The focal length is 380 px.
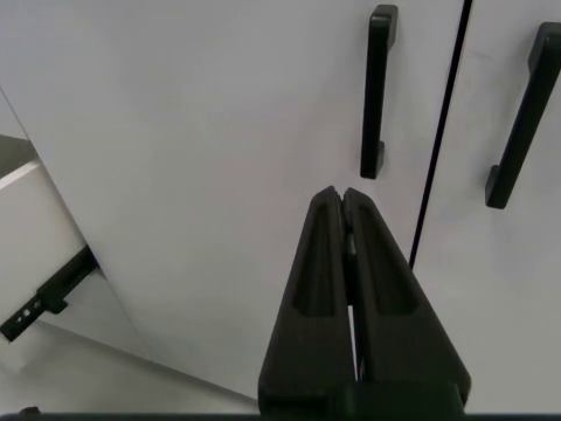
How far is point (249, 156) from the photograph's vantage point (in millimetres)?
303

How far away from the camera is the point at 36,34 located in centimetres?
30.6

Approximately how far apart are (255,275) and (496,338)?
240mm

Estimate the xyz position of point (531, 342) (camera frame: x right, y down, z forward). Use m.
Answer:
(0.224, 0.118, 0.321)

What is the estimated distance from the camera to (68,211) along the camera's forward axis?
492 mm

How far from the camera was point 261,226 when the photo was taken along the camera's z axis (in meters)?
0.35

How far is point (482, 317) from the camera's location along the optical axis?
0.33m

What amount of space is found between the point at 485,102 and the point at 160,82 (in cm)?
22.4

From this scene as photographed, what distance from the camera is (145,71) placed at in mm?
289

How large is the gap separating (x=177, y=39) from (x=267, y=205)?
14.3cm

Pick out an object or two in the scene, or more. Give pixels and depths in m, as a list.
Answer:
- cabinet doors (235, 139): 0.298 m

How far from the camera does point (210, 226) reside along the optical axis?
0.38 m

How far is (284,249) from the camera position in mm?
360

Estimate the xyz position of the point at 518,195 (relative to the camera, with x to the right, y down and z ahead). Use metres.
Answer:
(0.160, -0.010, 0.242)

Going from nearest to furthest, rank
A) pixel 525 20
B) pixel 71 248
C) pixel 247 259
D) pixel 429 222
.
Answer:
1. pixel 525 20
2. pixel 429 222
3. pixel 247 259
4. pixel 71 248

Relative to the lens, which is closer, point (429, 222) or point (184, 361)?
point (429, 222)

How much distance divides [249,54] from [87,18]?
12.4 centimetres

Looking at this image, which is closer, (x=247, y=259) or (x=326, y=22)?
(x=326, y=22)
